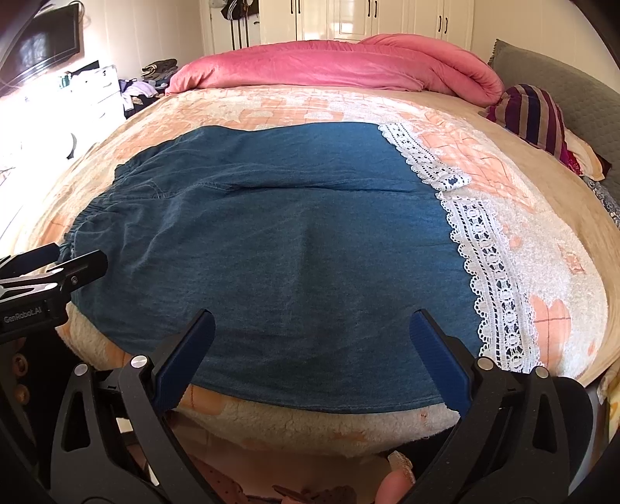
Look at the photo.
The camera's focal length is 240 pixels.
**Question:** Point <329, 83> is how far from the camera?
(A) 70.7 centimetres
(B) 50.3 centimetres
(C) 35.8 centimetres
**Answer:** A

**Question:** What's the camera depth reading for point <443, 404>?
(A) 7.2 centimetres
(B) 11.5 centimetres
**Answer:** B

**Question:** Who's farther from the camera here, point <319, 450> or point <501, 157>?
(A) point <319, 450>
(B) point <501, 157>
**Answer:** B

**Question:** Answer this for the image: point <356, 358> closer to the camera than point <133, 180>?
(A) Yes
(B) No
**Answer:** A

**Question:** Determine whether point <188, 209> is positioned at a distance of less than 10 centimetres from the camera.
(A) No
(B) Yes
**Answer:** A

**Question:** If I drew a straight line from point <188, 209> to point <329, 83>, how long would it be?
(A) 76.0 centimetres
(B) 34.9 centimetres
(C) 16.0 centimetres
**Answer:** A

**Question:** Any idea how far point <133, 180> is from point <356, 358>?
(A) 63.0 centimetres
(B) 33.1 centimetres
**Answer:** B

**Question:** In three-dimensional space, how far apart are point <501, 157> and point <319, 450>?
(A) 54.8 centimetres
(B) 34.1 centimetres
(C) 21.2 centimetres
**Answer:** A

